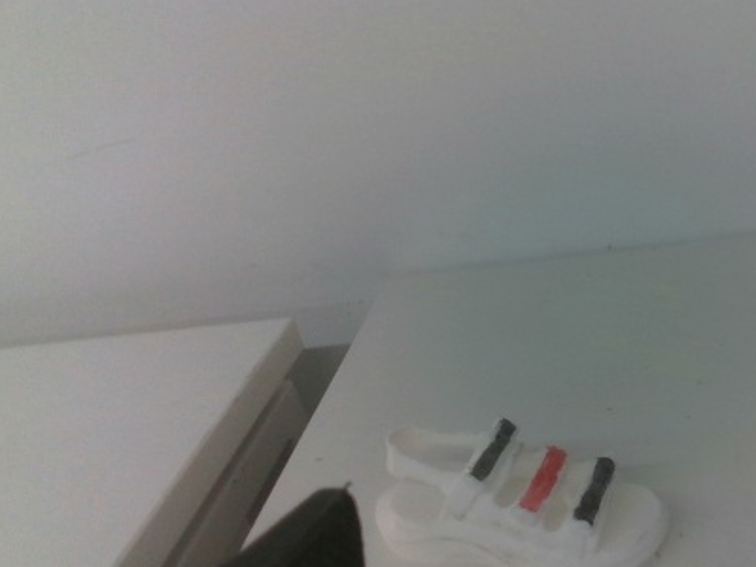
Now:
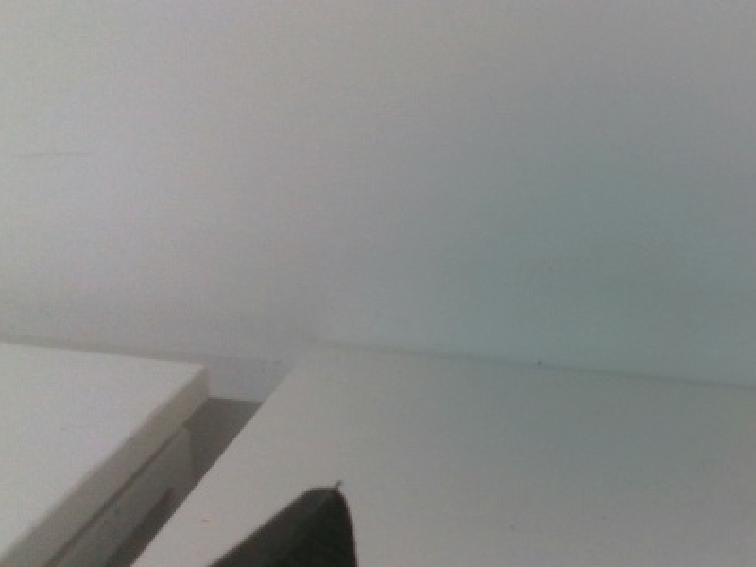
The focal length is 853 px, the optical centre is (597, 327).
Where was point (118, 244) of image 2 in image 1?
[182, 222]
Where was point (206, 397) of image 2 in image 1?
[301, 349]
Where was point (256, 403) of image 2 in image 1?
[345, 345]
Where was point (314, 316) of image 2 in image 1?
[382, 250]
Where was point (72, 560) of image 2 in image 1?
[210, 519]
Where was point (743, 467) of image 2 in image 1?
out of view
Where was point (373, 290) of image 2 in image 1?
[431, 210]
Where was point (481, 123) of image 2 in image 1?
[493, 9]
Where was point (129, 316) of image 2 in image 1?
[213, 289]
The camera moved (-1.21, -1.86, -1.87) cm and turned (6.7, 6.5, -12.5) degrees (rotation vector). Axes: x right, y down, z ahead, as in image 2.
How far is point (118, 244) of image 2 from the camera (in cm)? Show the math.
In image 1: (182, 222)
Lens distortion: small
Corrected for the turn = (182, 222) rotated by (-6.7, -6.5, 12.5) degrees = (87, 216)
Parallax in x = 87 - 118 = -31 px
Pixels from centre = 87 - 597 = -510 px
Depth = (focal length × move right - pixels from centre × move ahead) / parallax = (853 × (-1.21) - (-510) × (-1.87)) / (-31) = (-1032.13 - 953.7) / (-31) = -1985.83 / (-31) = 64.1 cm
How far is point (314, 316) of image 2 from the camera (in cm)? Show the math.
In image 1: (382, 250)
Lens distortion: small
Corrected for the turn = (382, 250) rotated by (-6.7, -6.5, 12.5) degrees = (290, 292)
Parallax in x = 290 - 314 = -24 px
Pixels from centre = 290 - 597 = -307 px
Depth = (focal length × move right - pixels from centre × move ahead) / parallax = (853 × (-1.21) - (-307) × (-1.87)) / (-24) = (-1032.13 - 574.09) / (-24) = -1606.22 / (-24) = 66.9 cm
